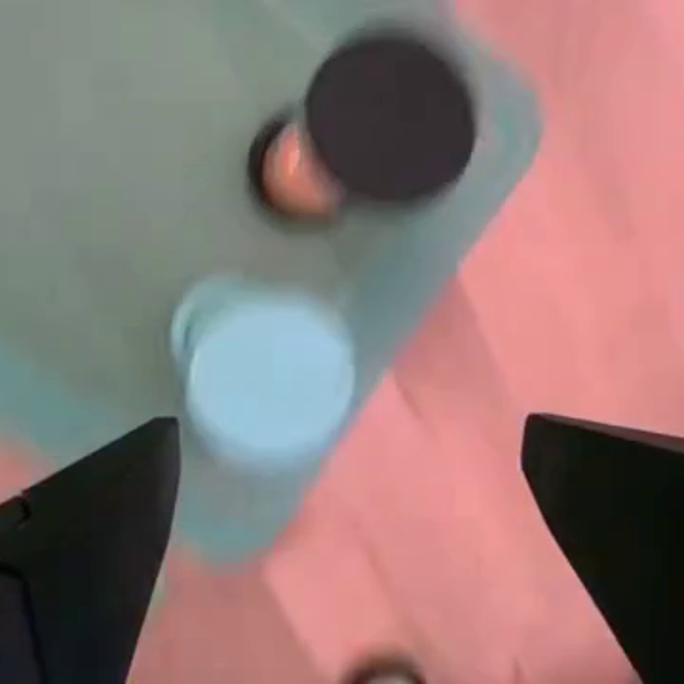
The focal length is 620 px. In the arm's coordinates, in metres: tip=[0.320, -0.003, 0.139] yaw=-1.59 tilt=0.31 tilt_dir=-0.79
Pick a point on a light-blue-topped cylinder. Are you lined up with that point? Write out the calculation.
Light-blue-topped cylinder: pixel (263, 371)
Going straight down, the gripper lands at: (297, 383)
Error right in the picture: about -0.009 m
Error up in the picture: about 0.004 m
Picture right, in the arm's axes = (cos(yaw), sin(yaw)) = (cos(-1.59), sin(-1.59)) = (-0.019, -1.000)
Picture up, in the arm's axes = (-sin(yaw), cos(yaw)) = (1.000, -0.019)
Move = error right * picture right + error up * picture up = -0.009 * (-0.019, -1.000) + 0.004 * (1.000, -0.019) = (0.004, 0.009) m
Target = tip + move = (0.320, -0.003) + (0.004, 0.009) = (0.324, 0.006) m
Distance to move = sqrt(0.004^2 + 0.009^2) = 0.010 m
Lined up (within 0.02 m)? 0.010 < 0.02, so yes
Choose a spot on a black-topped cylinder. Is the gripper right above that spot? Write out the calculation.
Black-topped cylinder: pixel (390, 116)
Going straight down, the gripper lands at: (297, 383)
Error right in the picture: about 0.024 m
Error up in the picture: about 0.067 m
Picture right, in the arm's axes = (cos(yaw), sin(yaw)) = (cos(-1.59), sin(-1.59)) = (-0.019, -1.000)
Picture up, in the arm's axes = (-sin(yaw), cos(yaw)) = (1.000, -0.019)
Move = error right * picture right + error up * picture up = 0.024 * (-0.019, -1.000) + 0.067 * (1.000, -0.019) = (0.067, -0.025) m
Target = tip + move = (0.320, -0.003) + (0.067, -0.025) = (0.387, -0.028) m
Distance to move = sqrt(0.067^2 + (-0.025)^2) = 0.072 m
Lined up (within 0.02 m)? 0.072 >= 0.02, so no
